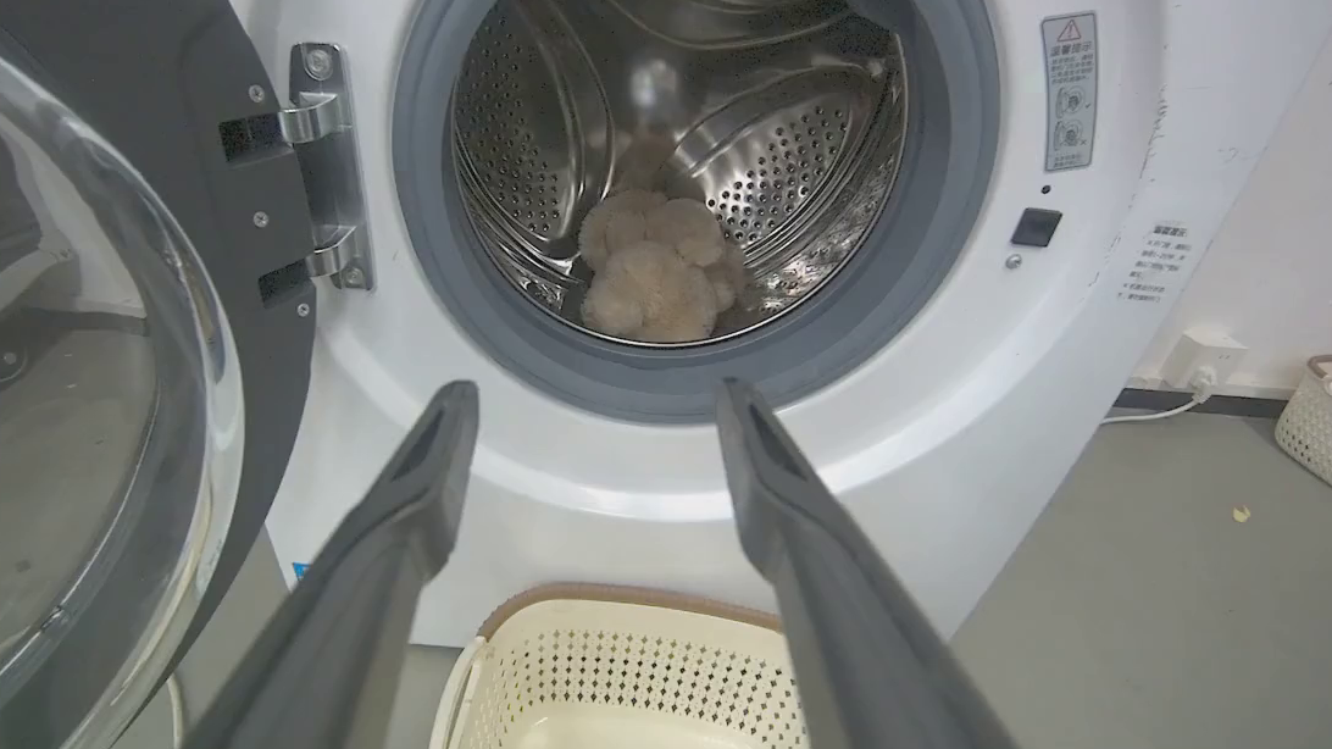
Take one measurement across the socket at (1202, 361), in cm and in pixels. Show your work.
Real span ≈ 11.0 cm
Opposite edges: (1184, 389), (1221, 332)
Span in the image = sqrt((1221 - 1184)^2 + (389 - 332)^2) = 68 px
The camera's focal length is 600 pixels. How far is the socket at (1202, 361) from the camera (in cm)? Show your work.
Depth = focal length * real span / span in the image = 600 * 11.0 / 68 = 97.1 cm
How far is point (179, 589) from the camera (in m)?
0.221
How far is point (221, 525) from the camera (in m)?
0.231
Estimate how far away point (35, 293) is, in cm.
20.7
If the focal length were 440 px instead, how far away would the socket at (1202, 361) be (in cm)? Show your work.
Depth = focal length * real span / span in the image = 440 * 11.0 / 68 = 71.2 cm
